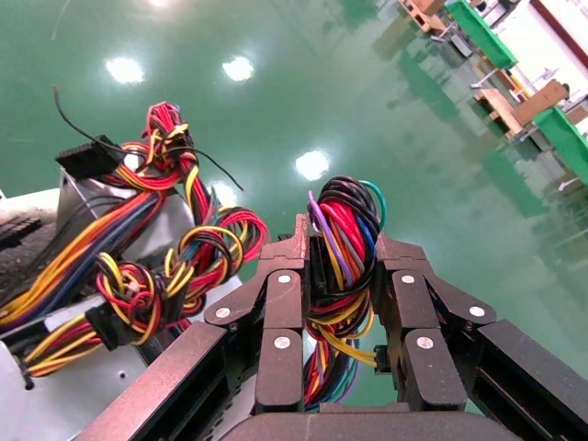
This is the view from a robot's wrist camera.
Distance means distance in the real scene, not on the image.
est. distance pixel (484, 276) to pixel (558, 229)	2.20 metres
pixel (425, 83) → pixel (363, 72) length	1.35 metres
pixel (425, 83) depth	4.55 metres
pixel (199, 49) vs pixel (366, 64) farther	pixel (366, 64)
